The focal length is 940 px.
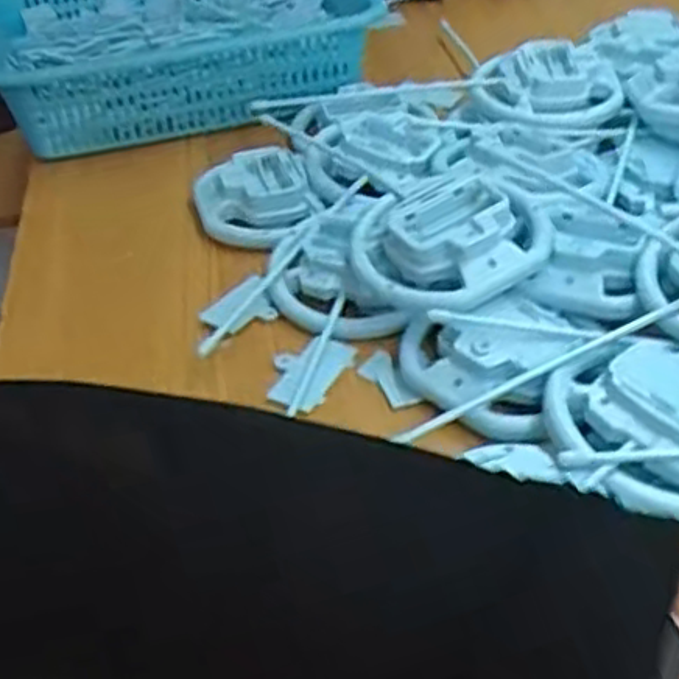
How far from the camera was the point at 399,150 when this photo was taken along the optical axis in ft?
1.99

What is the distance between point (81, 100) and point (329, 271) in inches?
10.88

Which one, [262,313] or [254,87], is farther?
[254,87]

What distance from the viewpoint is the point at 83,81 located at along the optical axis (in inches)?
26.74

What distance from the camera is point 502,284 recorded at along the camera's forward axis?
486mm

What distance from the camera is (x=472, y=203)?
1.663 ft

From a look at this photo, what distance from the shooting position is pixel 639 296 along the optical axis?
0.49 meters

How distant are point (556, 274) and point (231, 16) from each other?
431 mm

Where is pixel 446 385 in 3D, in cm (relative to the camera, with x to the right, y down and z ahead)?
(5.2, 2.3, 46.4)

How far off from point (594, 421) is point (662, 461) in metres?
0.04

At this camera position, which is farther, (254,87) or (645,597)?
(254,87)

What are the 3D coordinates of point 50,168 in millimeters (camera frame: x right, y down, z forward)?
(-219, -129, 706)

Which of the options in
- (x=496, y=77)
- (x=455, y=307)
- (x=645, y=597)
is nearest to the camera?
(x=645, y=597)

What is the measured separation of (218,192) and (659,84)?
298 mm

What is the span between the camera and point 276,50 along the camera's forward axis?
70.7 cm

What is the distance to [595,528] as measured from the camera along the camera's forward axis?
249 millimetres

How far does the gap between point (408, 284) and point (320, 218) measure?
10.6 cm

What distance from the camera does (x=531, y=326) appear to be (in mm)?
471

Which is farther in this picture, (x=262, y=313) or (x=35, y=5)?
(x=35, y=5)

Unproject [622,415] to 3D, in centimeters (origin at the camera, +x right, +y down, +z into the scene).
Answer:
(12.4, 3.3, 41.4)

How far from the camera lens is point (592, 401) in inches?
16.57

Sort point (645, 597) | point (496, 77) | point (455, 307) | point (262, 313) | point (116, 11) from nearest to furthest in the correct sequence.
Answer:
1. point (645, 597)
2. point (455, 307)
3. point (262, 313)
4. point (496, 77)
5. point (116, 11)

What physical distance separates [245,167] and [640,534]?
0.43 metres
